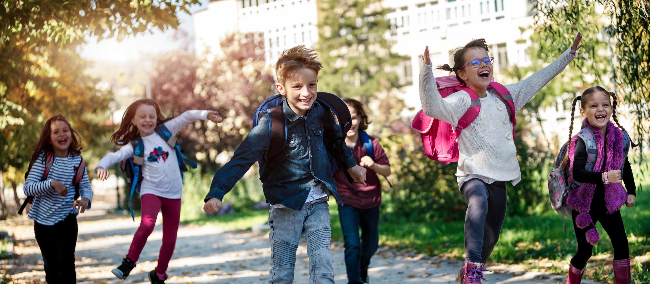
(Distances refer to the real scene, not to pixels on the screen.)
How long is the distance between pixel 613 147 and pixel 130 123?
449cm

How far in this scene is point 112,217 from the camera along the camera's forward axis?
77.8 feet

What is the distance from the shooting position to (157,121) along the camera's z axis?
6.27m

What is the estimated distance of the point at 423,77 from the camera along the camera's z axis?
3893 mm

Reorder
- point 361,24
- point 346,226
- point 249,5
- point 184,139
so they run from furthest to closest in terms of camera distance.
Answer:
point 361,24 → point 249,5 → point 184,139 → point 346,226

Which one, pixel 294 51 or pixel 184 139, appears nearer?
pixel 294 51

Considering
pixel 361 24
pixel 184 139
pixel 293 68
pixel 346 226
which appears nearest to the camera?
pixel 293 68

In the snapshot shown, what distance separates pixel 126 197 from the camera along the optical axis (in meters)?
25.0

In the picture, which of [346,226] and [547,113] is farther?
[547,113]

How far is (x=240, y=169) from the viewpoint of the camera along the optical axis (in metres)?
3.69

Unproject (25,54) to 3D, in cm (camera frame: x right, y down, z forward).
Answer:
(-457, -134, 912)

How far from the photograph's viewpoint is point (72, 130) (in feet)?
19.1

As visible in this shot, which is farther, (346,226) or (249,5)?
(249,5)

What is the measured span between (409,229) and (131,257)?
5521 millimetres

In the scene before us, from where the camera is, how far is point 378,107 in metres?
33.0

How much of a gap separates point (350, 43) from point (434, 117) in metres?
31.3

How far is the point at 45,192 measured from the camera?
5523 mm

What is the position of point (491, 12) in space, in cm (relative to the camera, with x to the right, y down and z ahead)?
(891, -698, 3197)

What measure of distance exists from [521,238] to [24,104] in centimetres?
895

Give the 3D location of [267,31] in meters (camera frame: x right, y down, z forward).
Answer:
(-2.62, -5.06, 27.30)

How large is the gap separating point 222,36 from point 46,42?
15.4 metres

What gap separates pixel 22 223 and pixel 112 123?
5341mm

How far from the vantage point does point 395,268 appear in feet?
23.6
